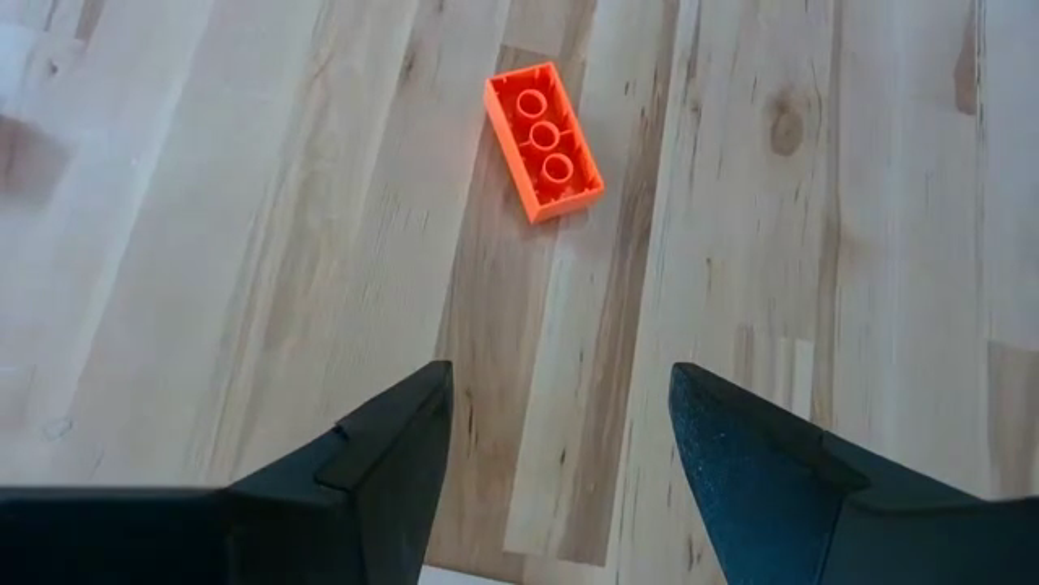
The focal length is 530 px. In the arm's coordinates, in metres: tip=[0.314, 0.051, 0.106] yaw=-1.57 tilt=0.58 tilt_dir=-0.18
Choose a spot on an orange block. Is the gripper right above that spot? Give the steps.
Orange block: at (544, 138)
Spot straight below the gripper: (514, 404)
Error right in the image: about 0.012 m
Error up in the image: about 0.116 m
Image right, in the arm's axes = (cos(yaw), sin(yaw)) = (cos(-1.57), sin(-1.57)) = (0.001, -1.000)
Image up, in the arm's axes = (-sin(yaw), cos(yaw)) = (1.000, 0.001)
Move = error right * image right + error up * image up = 0.012 * (0.001, -1.000) + 0.116 * (1.000, 0.001) = (0.116, -0.012) m
New position = tip + move = (0.314, 0.051) + (0.116, -0.012) = (0.430, 0.039) m
Distance to move = sqrt(0.116^2 + (-0.012)^2) = 0.117 m
Lined up (within 0.02 m)? 0.117 >= 0.02, so no
